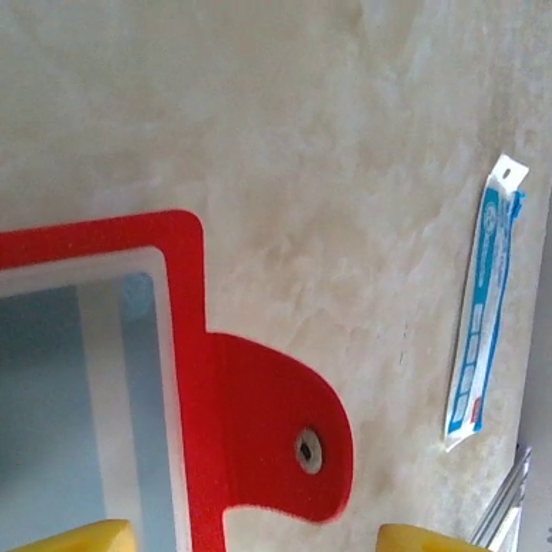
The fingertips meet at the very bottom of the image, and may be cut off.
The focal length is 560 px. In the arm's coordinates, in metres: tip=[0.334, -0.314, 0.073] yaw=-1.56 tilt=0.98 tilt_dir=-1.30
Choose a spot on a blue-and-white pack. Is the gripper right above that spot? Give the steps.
Blue-and-white pack: pixel (502, 199)
Going straight down, the gripper lands at: (103, 486)
Gap right in the picture ≈ 0.340 m
Gap up in the picture ≈ 0.062 m
Picture right, in the arm's axes = (cos(yaw), sin(yaw)) = (cos(-1.56), sin(-1.56)) = (0.011, -1.000)
Picture up, in the arm's axes = (-sin(yaw), cos(yaw)) = (1.000, 0.011)
Move = gap right × picture right + gap up × picture up = 0.340 × (0.011, -1.000) + 0.062 × (1.000, 0.011) = (0.066, -0.339) m
New position = tip + move = (0.334, -0.314) + (0.066, -0.339) = (0.400, -0.653) m
Distance to move = √(0.066² + (-0.339)²) = 0.345 m
Lined up (within 0.02 m)? 0.345 ≥ 0.02, so no
